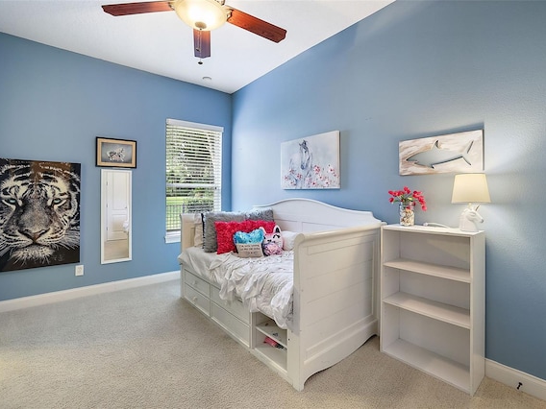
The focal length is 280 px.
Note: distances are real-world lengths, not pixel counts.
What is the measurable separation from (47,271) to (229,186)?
2.51 m

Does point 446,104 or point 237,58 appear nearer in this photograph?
point 446,104

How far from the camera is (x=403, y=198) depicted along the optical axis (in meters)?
2.13

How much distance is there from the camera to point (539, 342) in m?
1.67

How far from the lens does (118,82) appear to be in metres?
3.59

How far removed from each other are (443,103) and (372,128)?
604 millimetres

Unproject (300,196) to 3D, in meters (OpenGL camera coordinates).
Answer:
(0.33, 0.10, -3.36)

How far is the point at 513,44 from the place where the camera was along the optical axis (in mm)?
1738

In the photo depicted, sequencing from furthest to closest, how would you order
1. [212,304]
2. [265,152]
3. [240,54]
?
[265,152], [240,54], [212,304]

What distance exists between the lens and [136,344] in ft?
7.52

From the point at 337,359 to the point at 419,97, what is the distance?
210 cm

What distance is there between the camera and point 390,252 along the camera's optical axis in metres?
2.22

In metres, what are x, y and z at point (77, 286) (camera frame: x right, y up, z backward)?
(-2.28, -0.96, -3.36)

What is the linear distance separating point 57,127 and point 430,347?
14.0 ft

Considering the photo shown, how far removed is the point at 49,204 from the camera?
316 centimetres

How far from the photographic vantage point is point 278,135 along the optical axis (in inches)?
144

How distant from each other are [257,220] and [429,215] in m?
1.82

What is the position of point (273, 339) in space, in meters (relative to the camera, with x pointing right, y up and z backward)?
(0.01, -0.98, -2.05)

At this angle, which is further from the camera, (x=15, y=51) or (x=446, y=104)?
(x=15, y=51)

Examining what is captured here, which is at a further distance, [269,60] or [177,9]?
[269,60]

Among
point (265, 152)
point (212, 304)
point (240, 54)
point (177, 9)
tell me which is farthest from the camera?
point (265, 152)

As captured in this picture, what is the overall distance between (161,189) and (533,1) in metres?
4.00

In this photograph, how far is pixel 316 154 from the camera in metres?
3.07
